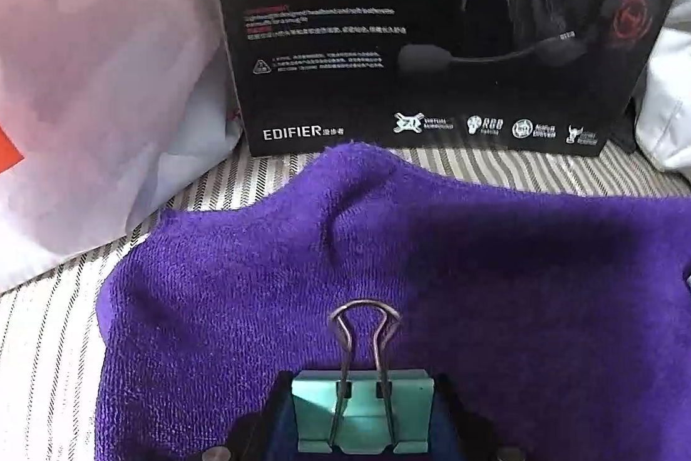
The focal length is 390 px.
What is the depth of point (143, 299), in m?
0.110
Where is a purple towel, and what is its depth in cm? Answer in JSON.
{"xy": [557, 310], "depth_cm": 13.9}
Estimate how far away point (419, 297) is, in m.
0.137
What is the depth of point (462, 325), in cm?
13.6
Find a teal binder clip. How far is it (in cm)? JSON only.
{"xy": [355, 412], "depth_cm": 10.7}
